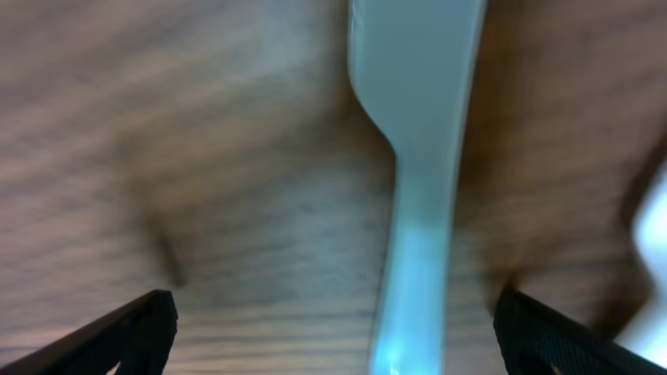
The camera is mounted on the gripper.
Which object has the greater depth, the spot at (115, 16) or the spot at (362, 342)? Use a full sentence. Of the spot at (115, 16) and the spot at (362, 342), the more remote from the camera is the spot at (362, 342).
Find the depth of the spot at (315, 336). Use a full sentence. The camera is separated from the spot at (315, 336) by 11.1 cm.
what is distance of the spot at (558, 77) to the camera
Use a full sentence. The photo places the spot at (558, 77) at a depth of 6.6 cm.
